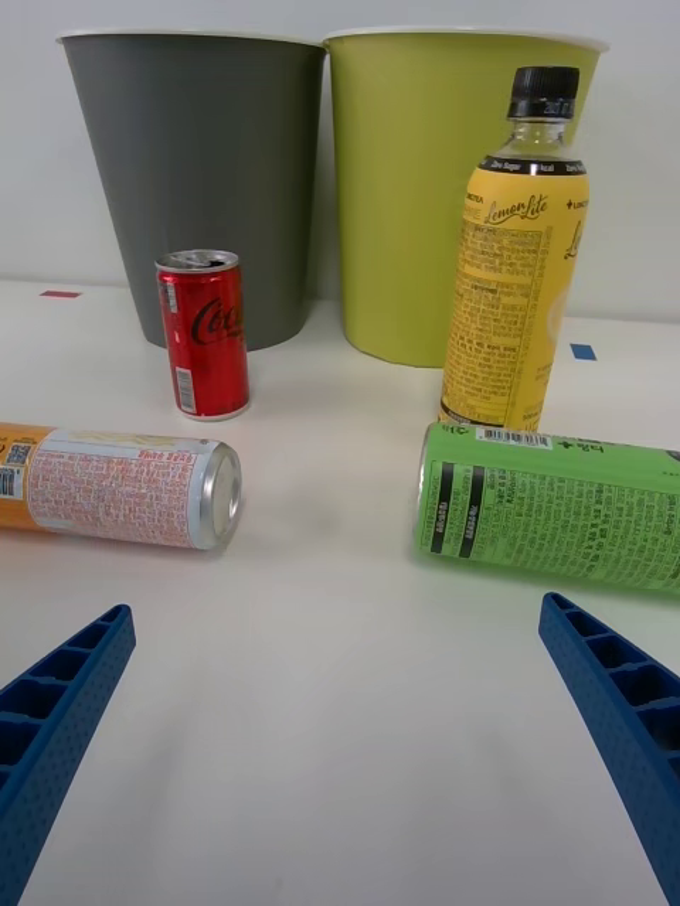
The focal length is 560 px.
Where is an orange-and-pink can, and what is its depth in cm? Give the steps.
Position in the image: (123, 489)
Edge pixels: (114, 538), (123, 433)
Apparent size = √((123 - 114)² + (538 - 433)²) = 105 px
Physical size ≈ 5.0 cm
Distance = focal length × physical size / apparent size = 560 × 5.0 / 105 = 26.7 cm
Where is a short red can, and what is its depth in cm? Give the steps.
Position in the image: (204, 336)
Edge pixels: (196, 251), (211, 417)
Apparent size = √((211 - 196)² + (417 - 251)²) = 167 px
Physical size ≈ 11.0 cm
Distance = focal length × physical size / apparent size = 560 × 11.0 / 167 = 36.9 cm
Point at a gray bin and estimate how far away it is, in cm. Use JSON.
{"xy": [196, 183], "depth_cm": 40.3}
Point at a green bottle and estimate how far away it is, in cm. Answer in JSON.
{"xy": [553, 503], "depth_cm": 23.1}
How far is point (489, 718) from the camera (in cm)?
20.3
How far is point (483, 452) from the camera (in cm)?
24.2
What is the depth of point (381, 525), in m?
0.29
